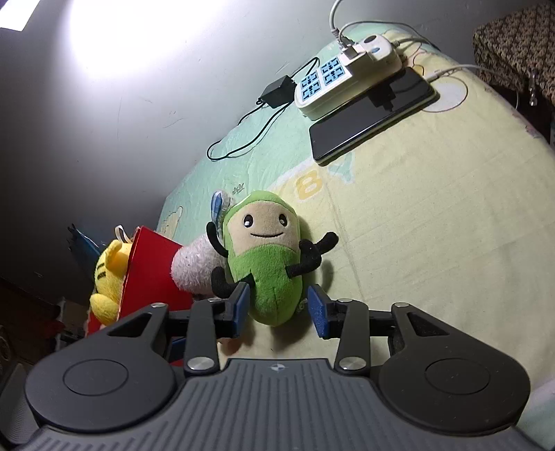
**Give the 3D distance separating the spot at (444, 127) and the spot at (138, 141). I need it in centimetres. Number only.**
68.8

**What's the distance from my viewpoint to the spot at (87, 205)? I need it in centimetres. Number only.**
77.1

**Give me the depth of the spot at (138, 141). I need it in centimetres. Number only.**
60.2

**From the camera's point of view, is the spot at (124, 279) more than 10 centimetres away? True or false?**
true

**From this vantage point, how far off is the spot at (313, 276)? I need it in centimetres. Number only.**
23.8

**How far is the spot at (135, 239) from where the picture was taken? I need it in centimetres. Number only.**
27.8

